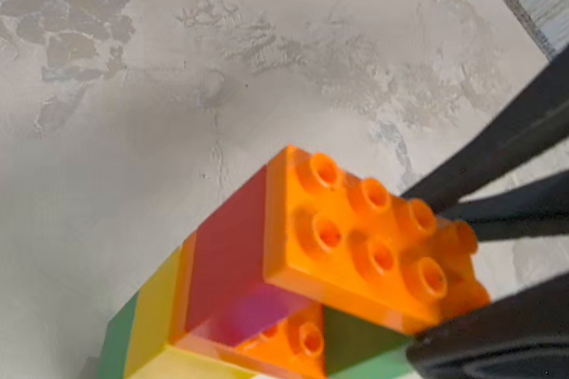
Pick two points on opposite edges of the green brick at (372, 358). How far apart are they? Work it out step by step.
True size: about 2.4 cm
Edge pixels: (325, 342), (409, 372)
Size in the image = sqrt((409 - 325)^2 + (372 - 342)^2) = 89 px
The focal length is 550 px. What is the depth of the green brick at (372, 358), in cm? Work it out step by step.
Depth = focal length * true size / size in the image = 550 * 2.4 / 89 = 14.8 cm
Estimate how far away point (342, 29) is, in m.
0.435
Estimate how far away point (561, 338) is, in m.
0.114
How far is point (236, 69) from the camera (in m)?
0.355
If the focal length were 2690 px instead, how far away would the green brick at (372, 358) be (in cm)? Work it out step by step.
Depth = focal length * true size / size in the image = 2690 * 2.4 / 89 = 72.5 cm
